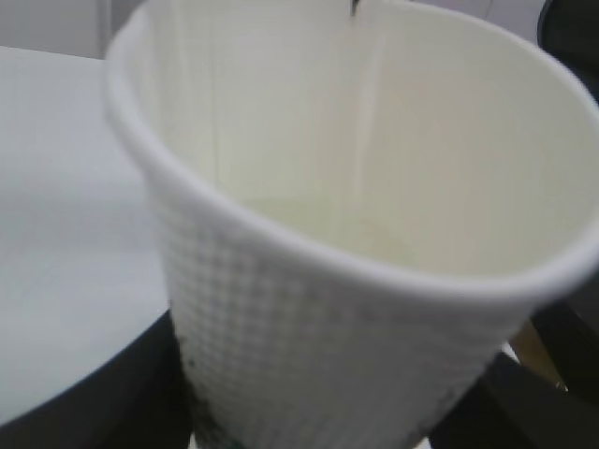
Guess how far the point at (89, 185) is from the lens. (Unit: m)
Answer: about 0.312 meters
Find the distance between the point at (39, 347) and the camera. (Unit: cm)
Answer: about 20.9 centimeters
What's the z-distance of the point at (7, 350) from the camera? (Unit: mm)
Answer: about 203 millimeters
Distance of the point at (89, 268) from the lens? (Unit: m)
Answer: about 0.254 meters
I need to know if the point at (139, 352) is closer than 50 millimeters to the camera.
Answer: no
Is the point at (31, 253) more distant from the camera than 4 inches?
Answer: yes
